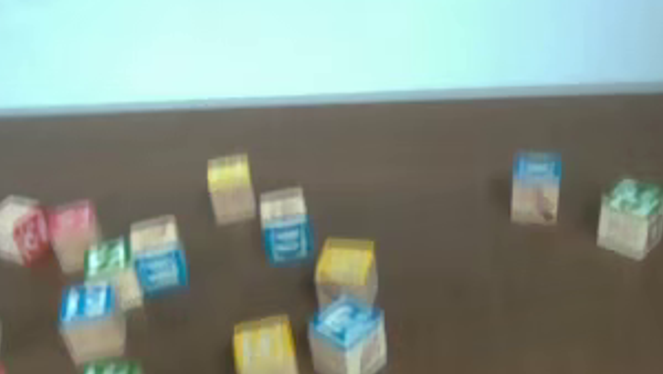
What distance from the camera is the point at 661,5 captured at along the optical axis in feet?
2.023

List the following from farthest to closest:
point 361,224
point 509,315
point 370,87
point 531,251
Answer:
point 370,87
point 361,224
point 531,251
point 509,315

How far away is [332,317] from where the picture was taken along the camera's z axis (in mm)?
399

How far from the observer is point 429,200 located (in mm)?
546

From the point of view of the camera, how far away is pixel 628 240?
0.467 m

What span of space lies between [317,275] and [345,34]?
30.4cm

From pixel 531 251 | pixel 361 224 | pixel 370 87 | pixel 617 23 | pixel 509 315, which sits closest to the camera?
pixel 509 315

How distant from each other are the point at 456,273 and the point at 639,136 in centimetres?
23.5

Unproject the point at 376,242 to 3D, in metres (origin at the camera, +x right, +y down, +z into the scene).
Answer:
(0.032, 0.039, 0.508)

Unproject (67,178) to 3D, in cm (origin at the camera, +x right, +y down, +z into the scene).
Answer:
(-23.4, -0.7, 63.2)

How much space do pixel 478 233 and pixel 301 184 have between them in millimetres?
153

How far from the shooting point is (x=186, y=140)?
0.671m

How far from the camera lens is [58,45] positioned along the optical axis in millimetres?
715

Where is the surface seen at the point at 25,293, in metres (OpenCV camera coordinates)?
(-0.215, 0.075, 0.498)

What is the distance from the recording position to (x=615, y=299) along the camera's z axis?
435mm

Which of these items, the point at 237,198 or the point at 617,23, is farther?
the point at 617,23

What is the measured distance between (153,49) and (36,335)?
33.5 cm

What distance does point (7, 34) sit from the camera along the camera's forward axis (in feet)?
2.350

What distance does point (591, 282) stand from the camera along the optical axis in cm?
45.2

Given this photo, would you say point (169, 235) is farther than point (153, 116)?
No

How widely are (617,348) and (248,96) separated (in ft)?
1.438

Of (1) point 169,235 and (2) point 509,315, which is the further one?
(1) point 169,235

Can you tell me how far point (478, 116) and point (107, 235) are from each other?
0.337 meters
